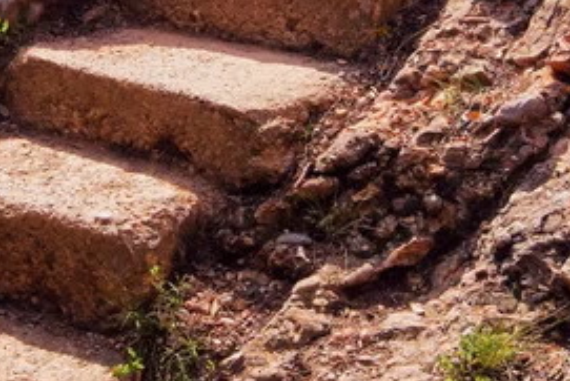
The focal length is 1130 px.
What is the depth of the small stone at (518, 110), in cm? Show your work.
Edge pixels: (493, 118), (551, 107)
Actual size ~ 10.2 cm
Size in pixels = sqrt((551 - 493)**2 + (118 - 107)**2) = 59 px
Distance from the camera = focal length * actual size / size in pixels = 1130 * 10.2 / 59 = 195.4 cm
